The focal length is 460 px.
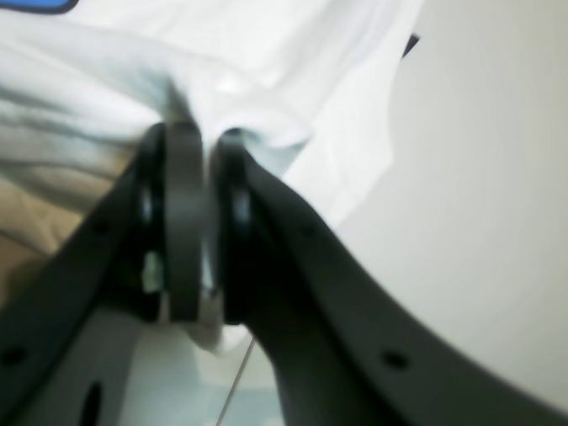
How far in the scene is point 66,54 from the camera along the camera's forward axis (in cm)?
12.0

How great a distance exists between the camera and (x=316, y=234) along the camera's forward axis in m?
0.09

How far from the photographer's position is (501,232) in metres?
0.24

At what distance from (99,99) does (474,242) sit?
184 millimetres

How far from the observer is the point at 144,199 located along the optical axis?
9.1 centimetres

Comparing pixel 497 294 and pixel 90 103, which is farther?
pixel 497 294

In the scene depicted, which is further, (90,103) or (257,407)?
(257,407)

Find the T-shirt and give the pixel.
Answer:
(0,84)

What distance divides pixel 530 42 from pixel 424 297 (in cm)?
12.8

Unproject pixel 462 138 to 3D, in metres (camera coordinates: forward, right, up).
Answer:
(0.228, 0.080, 0.035)

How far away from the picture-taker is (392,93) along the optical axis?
0.22m

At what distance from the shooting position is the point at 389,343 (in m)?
0.06

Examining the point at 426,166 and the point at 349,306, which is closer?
the point at 349,306

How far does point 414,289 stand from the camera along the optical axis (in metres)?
0.23

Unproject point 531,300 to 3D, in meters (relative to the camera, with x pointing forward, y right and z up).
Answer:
(0.246, 0.116, -0.042)

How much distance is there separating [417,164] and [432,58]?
0.05 m

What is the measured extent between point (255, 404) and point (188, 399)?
0.099 ft

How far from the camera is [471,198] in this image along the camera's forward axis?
23.2 centimetres
